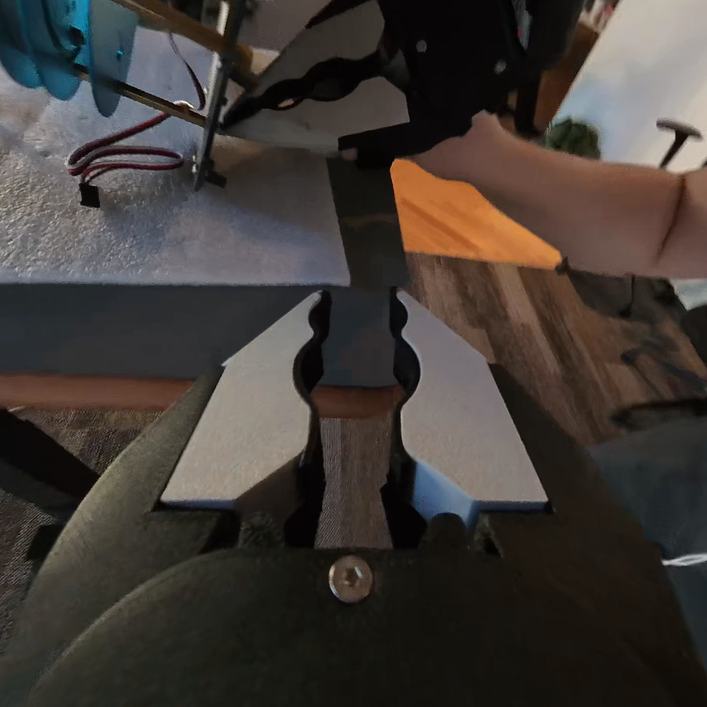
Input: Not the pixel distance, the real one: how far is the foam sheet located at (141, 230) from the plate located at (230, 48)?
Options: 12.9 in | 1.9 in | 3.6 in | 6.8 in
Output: 3.6 in
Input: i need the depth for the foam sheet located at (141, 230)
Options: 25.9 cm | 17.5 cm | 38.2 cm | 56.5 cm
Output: 17.5 cm
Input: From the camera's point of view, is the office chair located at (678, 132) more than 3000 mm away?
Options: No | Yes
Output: No
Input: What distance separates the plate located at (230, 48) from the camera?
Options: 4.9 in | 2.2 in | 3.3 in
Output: 4.9 in
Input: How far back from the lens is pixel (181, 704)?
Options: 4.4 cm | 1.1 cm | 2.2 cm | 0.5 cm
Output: 4.4 cm
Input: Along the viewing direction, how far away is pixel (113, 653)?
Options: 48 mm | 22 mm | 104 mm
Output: 48 mm
